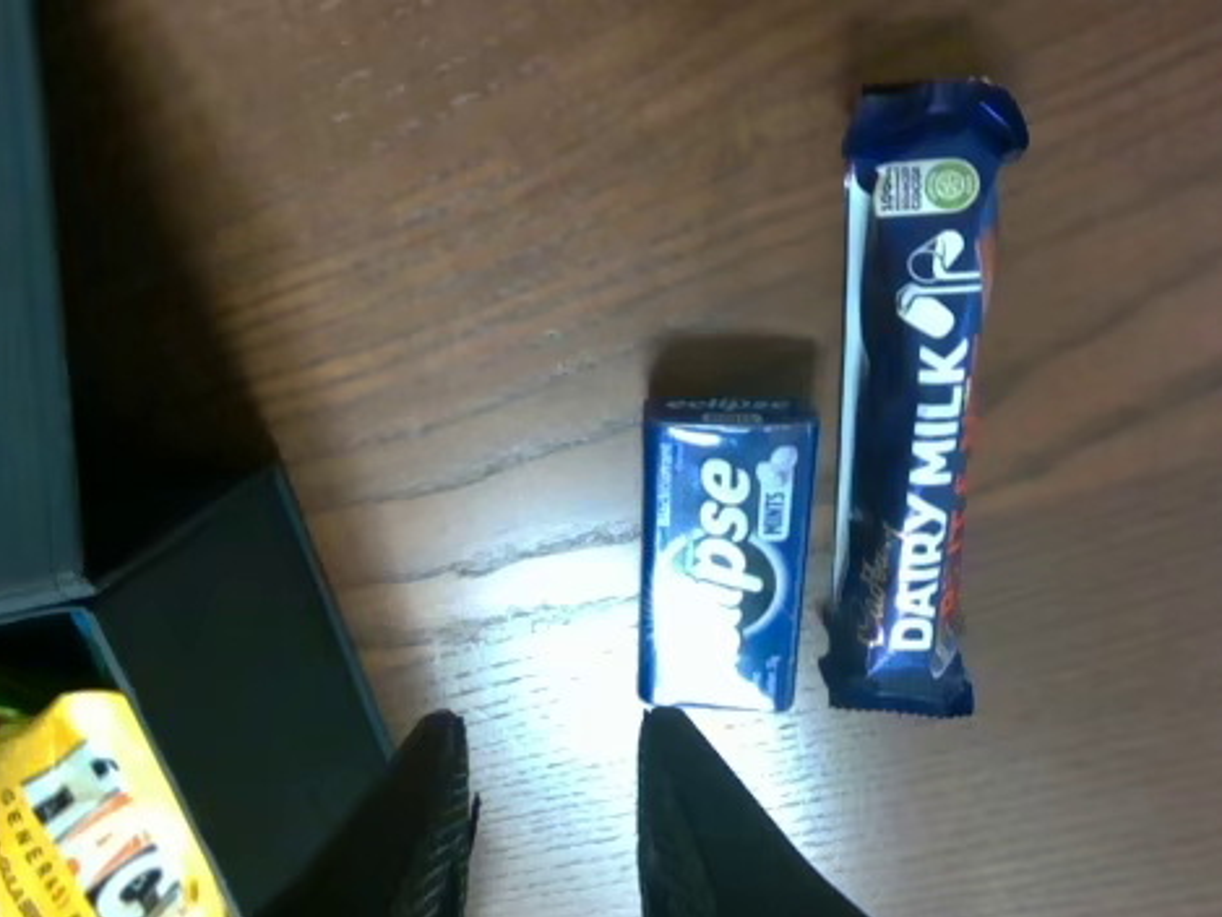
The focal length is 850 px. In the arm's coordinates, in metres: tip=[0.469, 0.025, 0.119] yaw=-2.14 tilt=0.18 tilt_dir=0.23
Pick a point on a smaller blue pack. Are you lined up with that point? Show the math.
Smaller blue pack: pixel (725, 444)
Spot straight below the gripper: (609, 453)
Offset right in the image ≈ 0.027 m
Offset up in the image ≈ 0.010 m
Image right, in the arm's axes = (cos(yaw), sin(yaw)) = (cos(-2.14), sin(-2.14)) = (-0.539, -0.842)
Image up, in the arm's axes = (-sin(yaw), cos(yaw)) = (0.842, -0.539)
Move = offset right × image right + offset up × image up = 0.027 × (-0.539, -0.842) + 0.010 × (0.842, -0.539) = (-0.006, -0.028) m
Target = tip + move = (0.469, 0.025) + (-0.006, -0.028) = (0.463, -0.003) m
Length of the move = √((-0.006)² + (-0.028)²) = 0.029 m
Lined up (within 0.02 m)? 0.029 ≥ 0.02, so no
